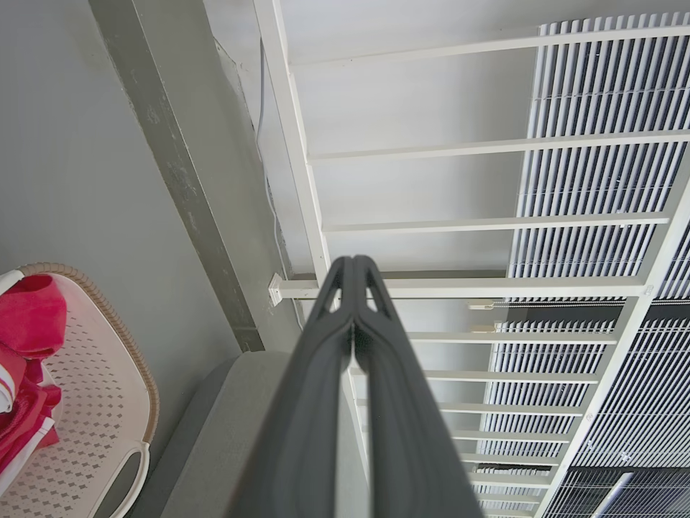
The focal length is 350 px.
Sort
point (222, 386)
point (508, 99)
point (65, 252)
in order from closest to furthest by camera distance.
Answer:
point (65, 252), point (222, 386), point (508, 99)

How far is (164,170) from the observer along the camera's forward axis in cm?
67.3

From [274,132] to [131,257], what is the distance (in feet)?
1.724

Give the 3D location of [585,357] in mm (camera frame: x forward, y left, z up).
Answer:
(1109, -757, -310)

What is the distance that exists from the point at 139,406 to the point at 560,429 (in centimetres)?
142.7

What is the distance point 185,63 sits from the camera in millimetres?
645

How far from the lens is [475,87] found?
869 millimetres

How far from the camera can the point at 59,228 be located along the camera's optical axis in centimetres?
47.5

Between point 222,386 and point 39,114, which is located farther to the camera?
point 222,386

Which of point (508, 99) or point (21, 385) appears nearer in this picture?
point (21, 385)

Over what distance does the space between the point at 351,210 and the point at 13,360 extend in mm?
912

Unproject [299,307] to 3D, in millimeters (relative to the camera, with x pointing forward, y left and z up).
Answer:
(1287, 167, -176)

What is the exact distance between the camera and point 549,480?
1.428 m

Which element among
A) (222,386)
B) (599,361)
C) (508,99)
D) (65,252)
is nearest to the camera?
(65,252)

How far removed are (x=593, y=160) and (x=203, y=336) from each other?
0.959 m

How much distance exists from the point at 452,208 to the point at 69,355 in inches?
38.63

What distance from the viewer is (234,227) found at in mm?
824

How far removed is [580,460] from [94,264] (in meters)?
1.869

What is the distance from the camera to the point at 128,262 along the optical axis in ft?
1.964

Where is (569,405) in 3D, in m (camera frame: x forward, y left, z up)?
(1.257, -0.801, -0.523)

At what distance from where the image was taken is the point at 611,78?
678 mm

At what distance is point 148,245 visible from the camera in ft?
2.121

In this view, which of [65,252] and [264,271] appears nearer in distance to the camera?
[65,252]
